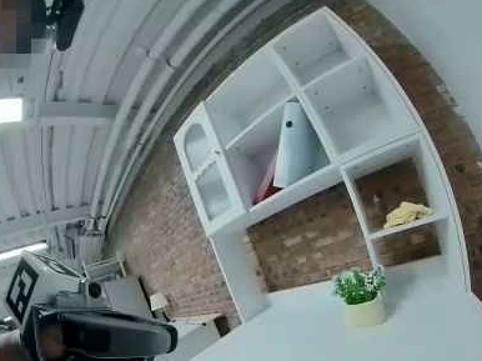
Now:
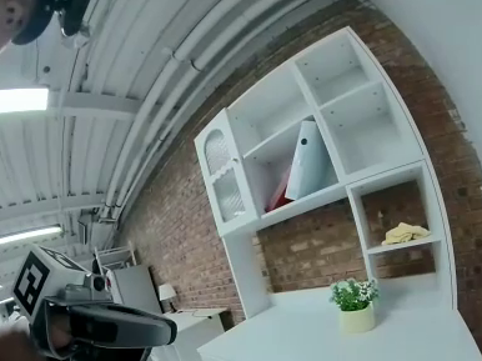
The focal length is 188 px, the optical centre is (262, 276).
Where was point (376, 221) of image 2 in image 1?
[373, 206]
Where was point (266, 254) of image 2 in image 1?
[258, 252]
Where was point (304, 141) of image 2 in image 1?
[289, 124]
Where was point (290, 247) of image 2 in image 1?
[283, 243]
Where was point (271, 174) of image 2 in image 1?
[257, 165]
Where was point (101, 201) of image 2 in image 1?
[86, 213]
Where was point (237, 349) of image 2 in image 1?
[236, 354]
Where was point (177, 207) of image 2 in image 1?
[163, 213]
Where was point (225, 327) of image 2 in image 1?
[221, 333]
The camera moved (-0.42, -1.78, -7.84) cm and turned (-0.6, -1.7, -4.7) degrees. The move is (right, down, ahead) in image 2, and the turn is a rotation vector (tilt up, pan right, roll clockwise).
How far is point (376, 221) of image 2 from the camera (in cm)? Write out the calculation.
Match in image 1: (373, 206)
Lens distortion: too large to triangulate
Estimated depth ~ 83.5 cm
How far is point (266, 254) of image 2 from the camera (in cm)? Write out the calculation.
Match in image 1: (258, 252)
Lens distortion: small
With the camera's turn undone = (258, 252) rotated by (0.6, 1.7, 4.7) degrees = (266, 250)
Shift in y = 250 - 254 = -4 px, too small to triangulate
Estimated depth ~ 130.2 cm
